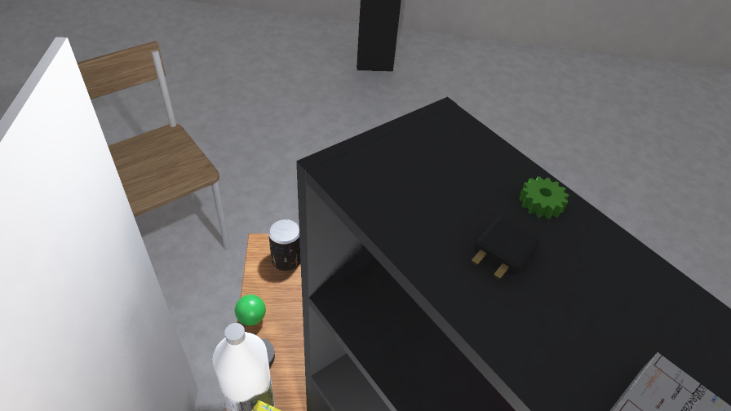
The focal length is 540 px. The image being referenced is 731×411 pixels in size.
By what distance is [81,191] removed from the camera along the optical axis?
3.401 ft

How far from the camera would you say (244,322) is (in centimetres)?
115.7

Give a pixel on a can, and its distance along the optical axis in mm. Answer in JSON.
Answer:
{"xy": [285, 245], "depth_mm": 1223}

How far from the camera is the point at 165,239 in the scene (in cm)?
249.2

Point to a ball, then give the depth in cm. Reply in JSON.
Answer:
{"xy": [250, 310], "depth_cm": 114.8}

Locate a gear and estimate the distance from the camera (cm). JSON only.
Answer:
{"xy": [543, 197], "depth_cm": 51.3}

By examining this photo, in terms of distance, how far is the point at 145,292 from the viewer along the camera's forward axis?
141.4 cm

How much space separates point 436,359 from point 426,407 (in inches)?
2.44

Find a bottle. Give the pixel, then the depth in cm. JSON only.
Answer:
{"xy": [242, 369], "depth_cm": 85.7}

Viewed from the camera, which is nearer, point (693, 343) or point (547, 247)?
point (693, 343)

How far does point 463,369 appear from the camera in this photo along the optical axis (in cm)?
64.6

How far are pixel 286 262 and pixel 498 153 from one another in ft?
2.591

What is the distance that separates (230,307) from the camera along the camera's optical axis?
226.8 cm

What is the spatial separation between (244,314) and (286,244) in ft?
0.590

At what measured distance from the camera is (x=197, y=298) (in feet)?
7.498

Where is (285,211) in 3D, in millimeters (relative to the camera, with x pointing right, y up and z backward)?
(-391, -30, -2656)

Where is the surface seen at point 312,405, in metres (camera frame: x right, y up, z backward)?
(-0.093, -0.353, -0.952)

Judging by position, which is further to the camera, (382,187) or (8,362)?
(8,362)

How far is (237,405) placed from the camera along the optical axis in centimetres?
93.1

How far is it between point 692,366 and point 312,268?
15.92 inches

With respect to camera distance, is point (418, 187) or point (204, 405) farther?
point (204, 405)
